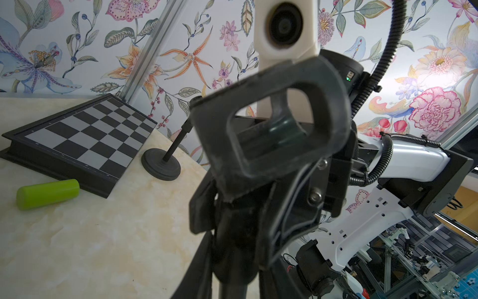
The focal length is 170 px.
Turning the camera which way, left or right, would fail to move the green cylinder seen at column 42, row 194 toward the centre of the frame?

Right

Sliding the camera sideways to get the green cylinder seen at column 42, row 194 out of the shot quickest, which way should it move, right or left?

Right

